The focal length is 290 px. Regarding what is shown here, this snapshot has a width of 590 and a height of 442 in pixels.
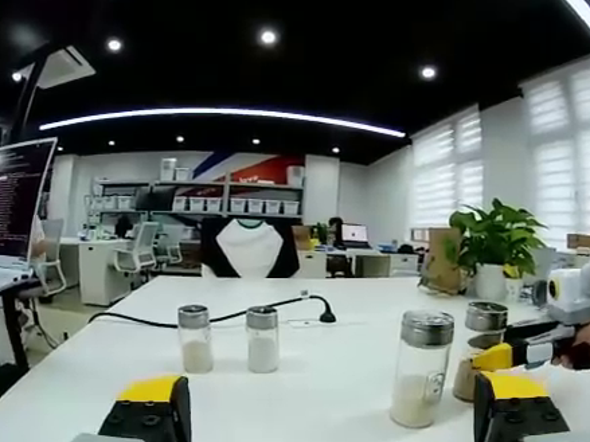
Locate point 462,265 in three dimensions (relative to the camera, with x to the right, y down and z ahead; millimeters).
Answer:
(575, 143, 840)

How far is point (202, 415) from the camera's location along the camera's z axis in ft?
0.779

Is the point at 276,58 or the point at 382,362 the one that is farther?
the point at 276,58

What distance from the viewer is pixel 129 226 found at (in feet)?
16.234

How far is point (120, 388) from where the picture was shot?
25.6 cm

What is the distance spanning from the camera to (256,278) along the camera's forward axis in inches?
44.75

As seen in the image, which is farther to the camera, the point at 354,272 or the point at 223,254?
the point at 354,272

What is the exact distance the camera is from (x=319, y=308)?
27.84 inches

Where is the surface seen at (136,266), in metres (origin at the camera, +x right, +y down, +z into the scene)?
(-1.769, 0.442, 2.742)

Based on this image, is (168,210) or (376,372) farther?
(168,210)

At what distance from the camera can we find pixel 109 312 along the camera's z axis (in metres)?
0.514

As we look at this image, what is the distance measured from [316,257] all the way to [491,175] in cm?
212.6

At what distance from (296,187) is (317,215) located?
2.211ft

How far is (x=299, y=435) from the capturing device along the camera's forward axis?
0.215 metres

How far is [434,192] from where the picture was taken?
11.721 feet

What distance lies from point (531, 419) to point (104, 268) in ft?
11.612

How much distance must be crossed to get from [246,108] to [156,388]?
388.1 centimetres

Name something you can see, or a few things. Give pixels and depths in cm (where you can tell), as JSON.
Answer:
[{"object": "black cable", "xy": [231, 313]}, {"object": "potted plant", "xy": [493, 238], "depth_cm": 74.7}, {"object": "taller bottle", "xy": [421, 368], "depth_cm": 21.6}]
